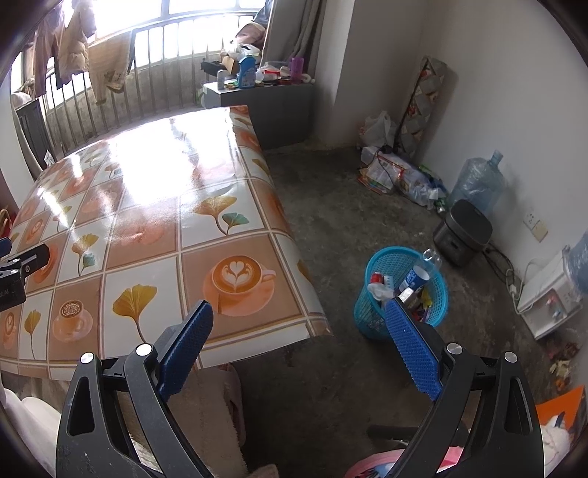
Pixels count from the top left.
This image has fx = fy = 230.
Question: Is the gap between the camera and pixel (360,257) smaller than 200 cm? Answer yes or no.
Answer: Yes.

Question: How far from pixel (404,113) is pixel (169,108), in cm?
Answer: 212.3

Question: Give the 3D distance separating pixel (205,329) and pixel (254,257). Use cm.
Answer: 10.6

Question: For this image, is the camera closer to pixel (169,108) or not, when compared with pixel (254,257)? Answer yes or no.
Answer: No.

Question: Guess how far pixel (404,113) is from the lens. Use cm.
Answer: 116.8

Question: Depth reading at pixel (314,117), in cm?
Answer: 128.7

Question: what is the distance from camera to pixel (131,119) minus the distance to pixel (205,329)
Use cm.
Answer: 141.4

